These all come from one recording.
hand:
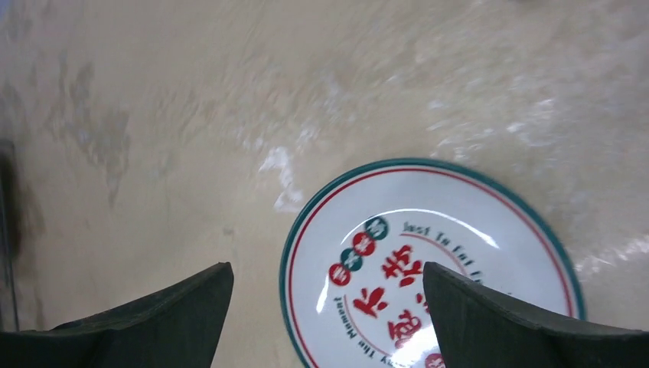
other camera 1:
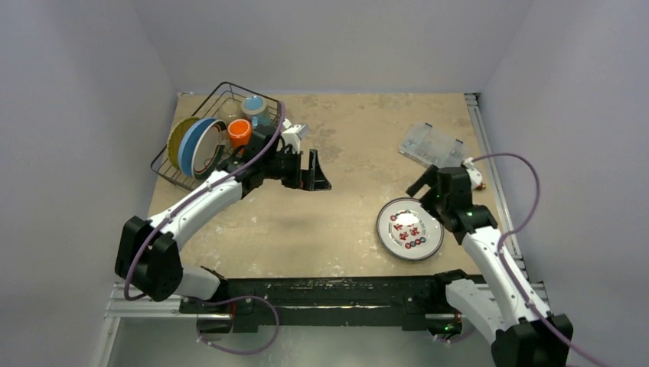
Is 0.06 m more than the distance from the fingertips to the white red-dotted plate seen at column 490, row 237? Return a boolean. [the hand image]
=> False
